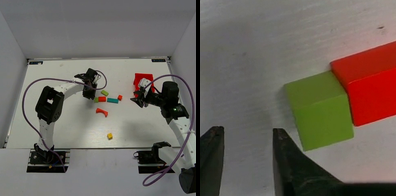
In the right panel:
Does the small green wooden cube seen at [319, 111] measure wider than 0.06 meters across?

no

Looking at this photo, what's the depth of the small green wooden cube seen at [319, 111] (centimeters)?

~13.8 centimeters

